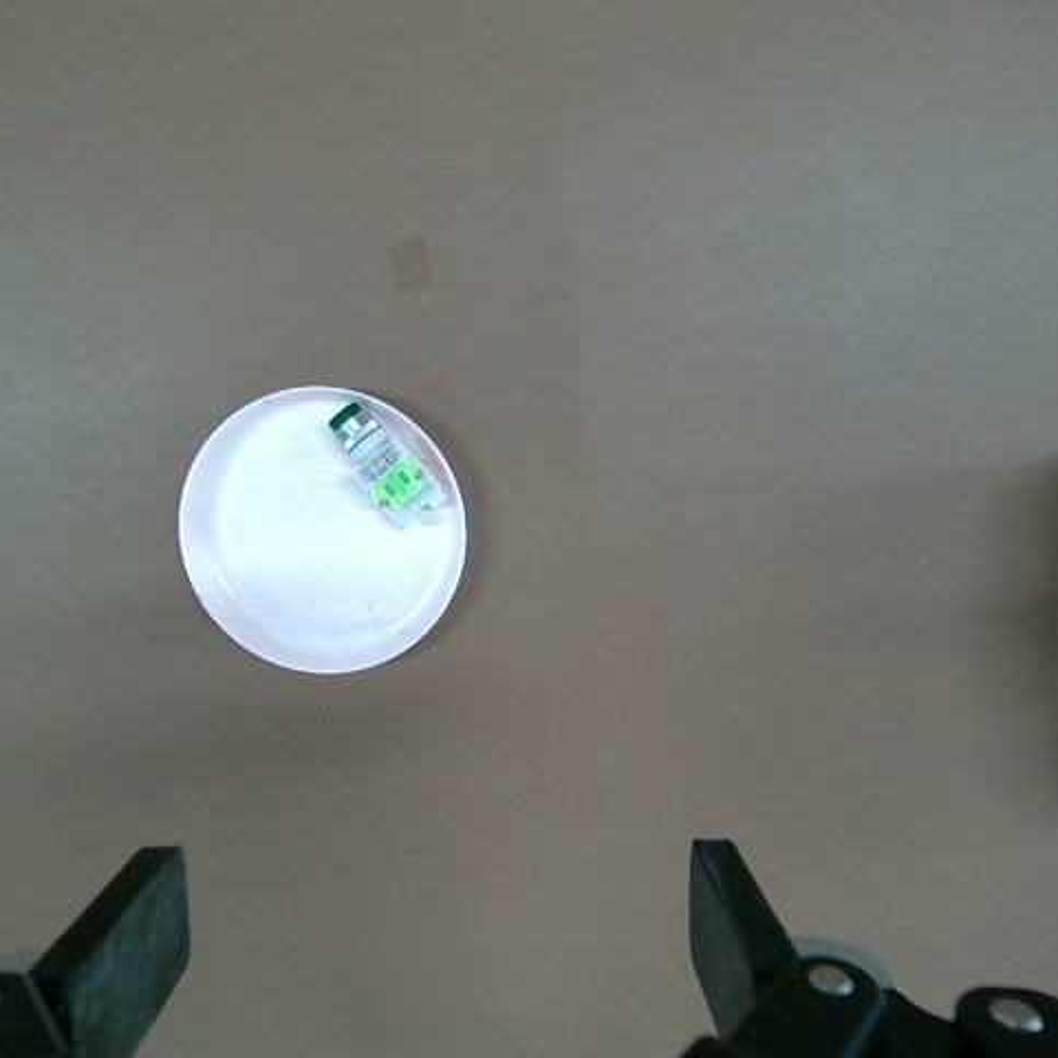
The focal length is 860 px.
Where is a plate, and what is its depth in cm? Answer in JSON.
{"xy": [303, 571], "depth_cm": 56.4}
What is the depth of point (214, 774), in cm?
59.1
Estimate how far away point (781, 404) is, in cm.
53.6
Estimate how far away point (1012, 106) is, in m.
0.504
